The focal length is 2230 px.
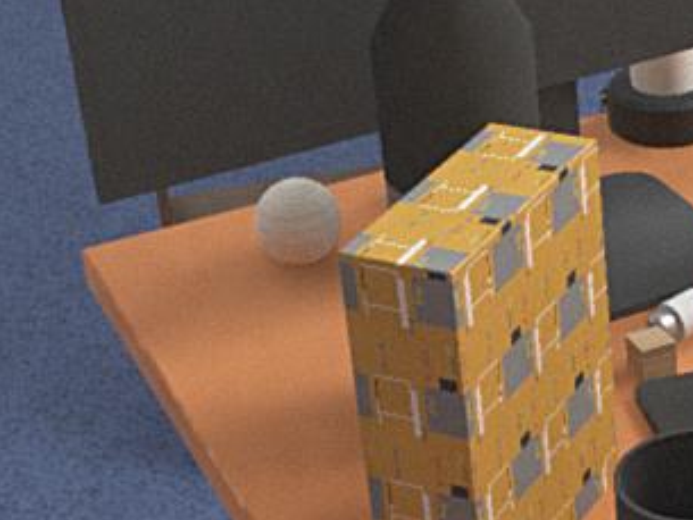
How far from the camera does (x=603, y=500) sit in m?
1.20

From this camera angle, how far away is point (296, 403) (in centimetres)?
132.8

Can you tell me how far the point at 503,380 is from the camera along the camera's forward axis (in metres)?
1.08

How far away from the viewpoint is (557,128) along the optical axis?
1.40 m

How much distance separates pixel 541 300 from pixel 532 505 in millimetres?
108

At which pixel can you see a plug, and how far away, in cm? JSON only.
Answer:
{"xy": [685, 314], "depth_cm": 132.4}

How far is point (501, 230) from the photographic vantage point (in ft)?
3.45

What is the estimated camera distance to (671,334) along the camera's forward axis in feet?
4.34

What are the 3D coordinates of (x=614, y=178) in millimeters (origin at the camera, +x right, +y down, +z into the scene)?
(184, -56, 1520)

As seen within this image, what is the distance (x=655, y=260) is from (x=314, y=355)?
0.23 metres

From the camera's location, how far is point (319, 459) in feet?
4.17

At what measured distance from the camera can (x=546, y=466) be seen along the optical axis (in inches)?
44.75

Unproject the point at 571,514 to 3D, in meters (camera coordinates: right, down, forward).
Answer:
(0.118, 0.134, 1.173)
